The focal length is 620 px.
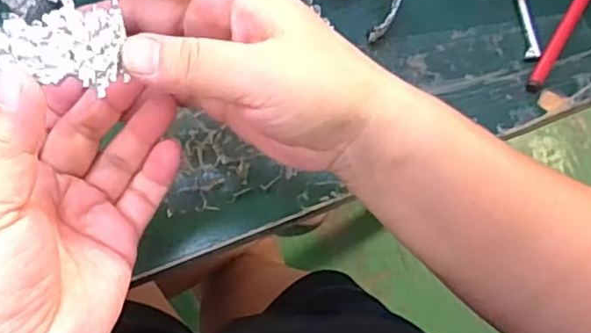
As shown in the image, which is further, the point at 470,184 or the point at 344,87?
the point at 470,184

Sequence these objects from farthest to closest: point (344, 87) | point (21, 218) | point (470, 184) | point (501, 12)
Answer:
point (501, 12) → point (470, 184) → point (344, 87) → point (21, 218)

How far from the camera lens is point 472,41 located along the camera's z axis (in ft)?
1.298

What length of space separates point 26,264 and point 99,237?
52 mm

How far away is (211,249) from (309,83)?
137 mm

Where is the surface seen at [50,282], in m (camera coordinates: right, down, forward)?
(-0.088, 0.042, 0.216)

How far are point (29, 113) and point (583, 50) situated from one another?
33.2cm

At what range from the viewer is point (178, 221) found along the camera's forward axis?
0.340 meters

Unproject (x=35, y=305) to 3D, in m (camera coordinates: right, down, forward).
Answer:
(-0.092, 0.049, 0.211)

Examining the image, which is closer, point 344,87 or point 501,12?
point 344,87

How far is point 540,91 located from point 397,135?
16.7cm

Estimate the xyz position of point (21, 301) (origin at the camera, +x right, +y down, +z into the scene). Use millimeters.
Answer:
(-96, 47, 207)

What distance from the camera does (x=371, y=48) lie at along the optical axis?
1.271 ft

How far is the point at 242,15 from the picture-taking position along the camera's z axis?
0.812ft

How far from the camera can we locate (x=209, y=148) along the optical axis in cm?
35.4

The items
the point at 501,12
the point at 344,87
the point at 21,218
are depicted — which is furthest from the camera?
the point at 501,12

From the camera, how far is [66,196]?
25.7cm

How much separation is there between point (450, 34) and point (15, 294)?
0.297 m

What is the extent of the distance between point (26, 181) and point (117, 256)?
61 millimetres

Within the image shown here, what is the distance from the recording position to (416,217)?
0.928 feet

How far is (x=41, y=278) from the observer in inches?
8.35

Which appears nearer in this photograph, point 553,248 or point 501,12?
point 553,248

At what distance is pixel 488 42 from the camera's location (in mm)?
396
